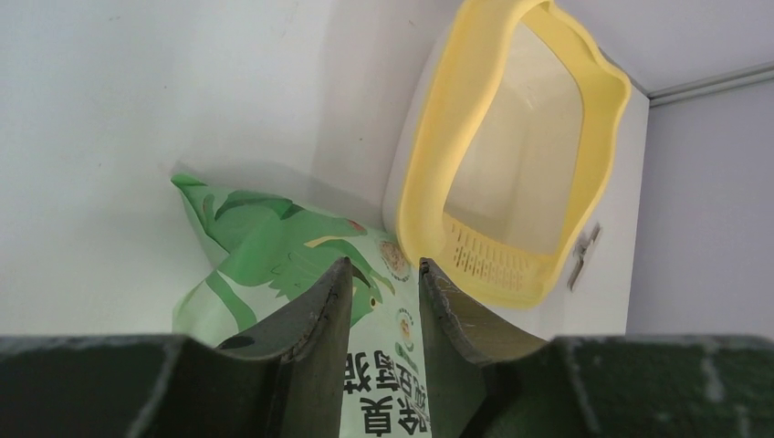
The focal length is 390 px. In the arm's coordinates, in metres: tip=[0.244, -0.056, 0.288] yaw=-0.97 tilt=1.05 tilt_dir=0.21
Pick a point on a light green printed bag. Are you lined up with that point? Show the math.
Light green printed bag: at (272, 239)
Spot straight below the gripper: (255, 253)
Gap right in the picture ≈ 0.015 m
Gap up in the picture ≈ 0.011 m
Picture right, in the arm's axes = (cos(yaw), sin(yaw)) = (cos(-0.97), sin(-0.97)) = (0.565, -0.825)
Picture up, in the arm's axes = (-sin(yaw), cos(yaw)) = (0.825, 0.565)
Move = gap right × picture right + gap up × picture up = 0.015 × (0.565, -0.825) + 0.011 × (0.825, 0.565) = (0.018, -0.006) m
Goal = tip + move = (0.244, -0.056) + (0.018, -0.006) = (0.262, -0.062) m
Distance to move = √(0.018² + (-0.006)²) = 0.019 m
Lined up (within 0.02 m)? 0.019 < 0.02, so yes
